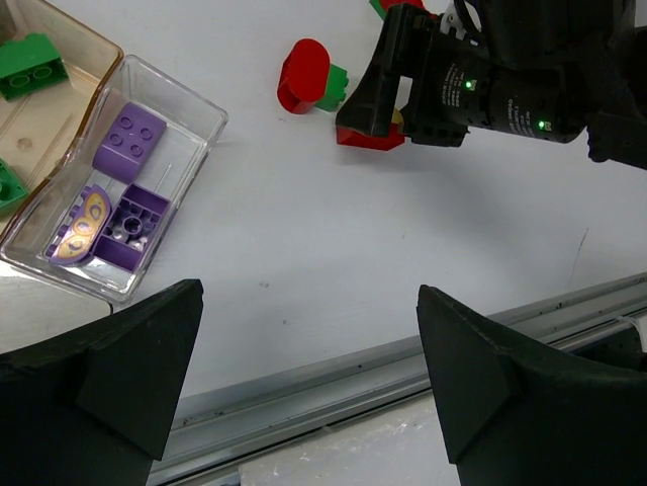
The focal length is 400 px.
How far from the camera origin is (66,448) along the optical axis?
7.3 cm

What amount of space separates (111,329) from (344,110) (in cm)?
32.7

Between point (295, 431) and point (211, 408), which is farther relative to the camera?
point (295, 431)

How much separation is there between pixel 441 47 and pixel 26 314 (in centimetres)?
36.9

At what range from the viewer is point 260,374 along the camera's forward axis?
0.362m

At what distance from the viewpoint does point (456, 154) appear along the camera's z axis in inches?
18.92

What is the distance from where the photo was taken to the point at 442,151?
0.472 meters

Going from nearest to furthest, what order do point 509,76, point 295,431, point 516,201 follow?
point 509,76, point 295,431, point 516,201

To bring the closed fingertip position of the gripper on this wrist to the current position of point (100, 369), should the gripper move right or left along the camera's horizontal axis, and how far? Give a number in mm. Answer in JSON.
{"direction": "left", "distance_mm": 41}

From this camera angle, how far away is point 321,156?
0.404m

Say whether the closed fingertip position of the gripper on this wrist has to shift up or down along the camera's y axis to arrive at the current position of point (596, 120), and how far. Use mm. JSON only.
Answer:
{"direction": "up", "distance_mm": 86}

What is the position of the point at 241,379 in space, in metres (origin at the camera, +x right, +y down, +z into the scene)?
(-0.074, 0.118, 0.355)

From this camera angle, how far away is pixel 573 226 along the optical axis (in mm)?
565

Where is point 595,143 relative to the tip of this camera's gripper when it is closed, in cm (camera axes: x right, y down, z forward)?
(16.3, -7.6, 7.7)

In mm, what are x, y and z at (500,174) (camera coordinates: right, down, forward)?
(229, -93, 510)

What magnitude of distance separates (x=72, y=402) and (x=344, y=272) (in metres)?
0.338

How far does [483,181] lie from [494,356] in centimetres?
45.8

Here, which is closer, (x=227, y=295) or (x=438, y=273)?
(x=227, y=295)

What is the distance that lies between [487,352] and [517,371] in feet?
0.039

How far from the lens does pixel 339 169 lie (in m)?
0.411

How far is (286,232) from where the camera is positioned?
1.254 feet

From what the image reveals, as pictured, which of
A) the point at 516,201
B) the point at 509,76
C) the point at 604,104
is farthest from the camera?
the point at 516,201

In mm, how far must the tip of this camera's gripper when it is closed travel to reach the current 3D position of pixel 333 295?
251

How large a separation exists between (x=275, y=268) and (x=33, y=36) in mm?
251

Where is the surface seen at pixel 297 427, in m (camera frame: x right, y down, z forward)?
(-0.025, 0.172, 0.377)

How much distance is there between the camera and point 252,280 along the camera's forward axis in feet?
1.198

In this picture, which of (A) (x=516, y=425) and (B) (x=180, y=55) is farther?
(B) (x=180, y=55)
